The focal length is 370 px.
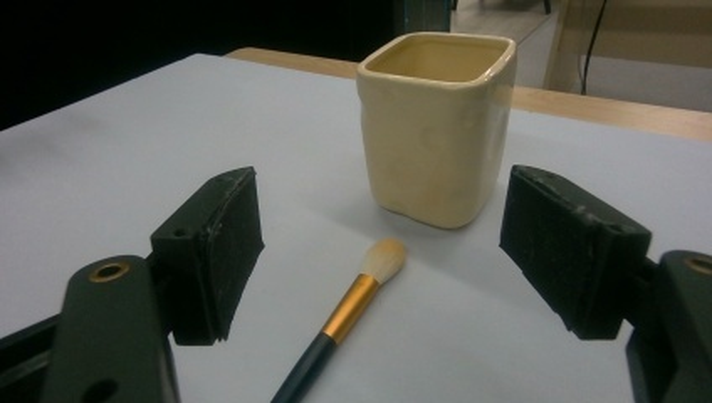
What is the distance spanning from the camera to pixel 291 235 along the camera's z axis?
27.8 centimetres

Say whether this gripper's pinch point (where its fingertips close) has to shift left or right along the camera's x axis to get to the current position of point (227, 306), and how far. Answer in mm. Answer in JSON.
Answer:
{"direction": "left", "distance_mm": 37}

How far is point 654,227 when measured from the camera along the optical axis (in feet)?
0.801

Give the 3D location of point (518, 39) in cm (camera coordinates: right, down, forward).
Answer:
(111.9, -111.2, 249.7)

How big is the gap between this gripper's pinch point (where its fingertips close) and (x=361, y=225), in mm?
165

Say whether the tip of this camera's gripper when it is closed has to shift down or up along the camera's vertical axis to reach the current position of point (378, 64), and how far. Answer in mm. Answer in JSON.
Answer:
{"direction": "up", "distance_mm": 97}

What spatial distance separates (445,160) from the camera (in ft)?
0.727

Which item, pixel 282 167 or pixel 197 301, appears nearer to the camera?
pixel 197 301

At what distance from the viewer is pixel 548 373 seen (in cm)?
17.7

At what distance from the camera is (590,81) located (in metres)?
1.881

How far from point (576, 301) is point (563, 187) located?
2.3cm

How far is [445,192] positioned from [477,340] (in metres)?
0.091

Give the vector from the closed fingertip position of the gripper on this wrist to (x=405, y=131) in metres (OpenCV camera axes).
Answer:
(0.021, -0.048, 0.109)

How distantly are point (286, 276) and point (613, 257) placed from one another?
21.2cm

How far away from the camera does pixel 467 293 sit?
219 mm

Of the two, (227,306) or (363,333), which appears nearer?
(227,306)

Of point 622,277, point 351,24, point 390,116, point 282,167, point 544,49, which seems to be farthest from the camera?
point 544,49

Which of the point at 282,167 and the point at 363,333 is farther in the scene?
the point at 282,167

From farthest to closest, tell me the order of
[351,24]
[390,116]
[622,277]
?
[351,24]
[390,116]
[622,277]

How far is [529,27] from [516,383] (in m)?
3.065

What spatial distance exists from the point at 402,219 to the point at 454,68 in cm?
11.6

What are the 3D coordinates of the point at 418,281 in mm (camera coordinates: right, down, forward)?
(40, 51, 232)

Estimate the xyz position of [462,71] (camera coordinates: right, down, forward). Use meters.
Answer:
(0.077, -0.093, 0.260)

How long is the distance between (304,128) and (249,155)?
70 mm

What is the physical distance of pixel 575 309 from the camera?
0.072 m

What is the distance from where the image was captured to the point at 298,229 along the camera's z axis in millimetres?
283

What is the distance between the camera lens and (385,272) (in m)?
0.231
